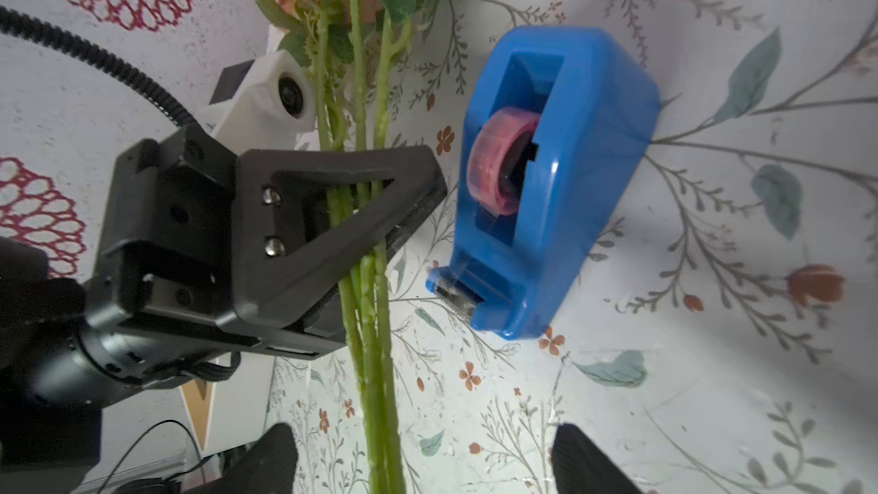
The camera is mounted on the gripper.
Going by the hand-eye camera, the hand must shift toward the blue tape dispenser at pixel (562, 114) up.
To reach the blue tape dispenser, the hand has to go right.
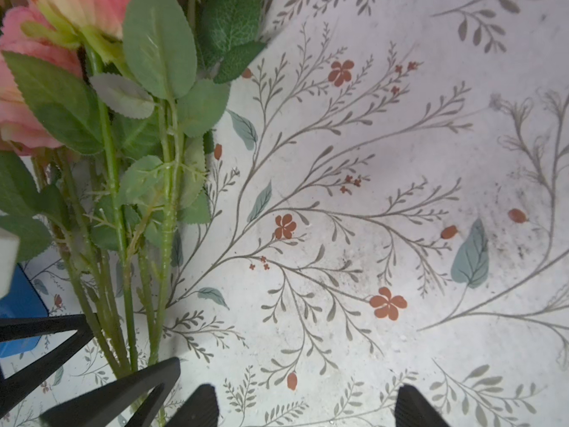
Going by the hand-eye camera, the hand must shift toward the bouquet up.
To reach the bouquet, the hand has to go left.
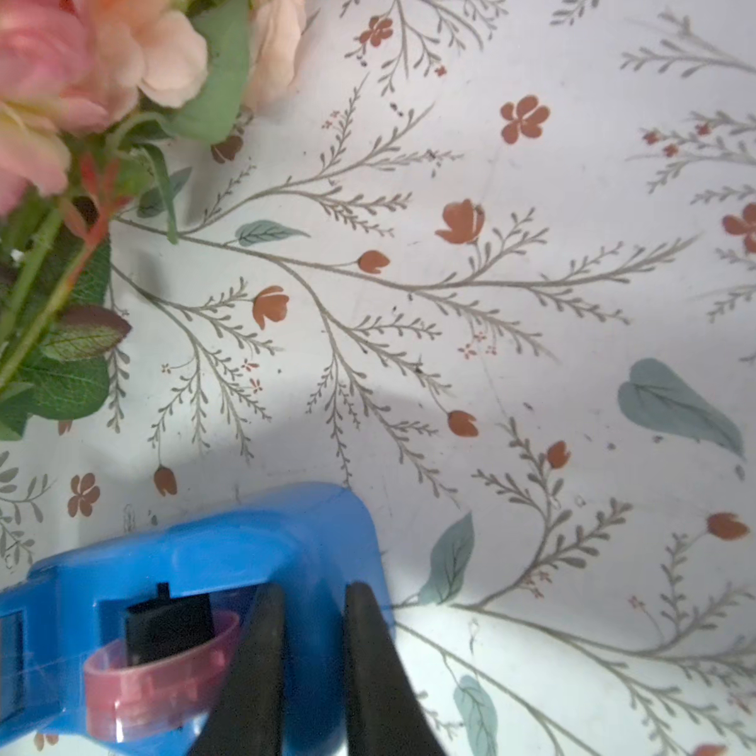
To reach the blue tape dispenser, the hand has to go left.
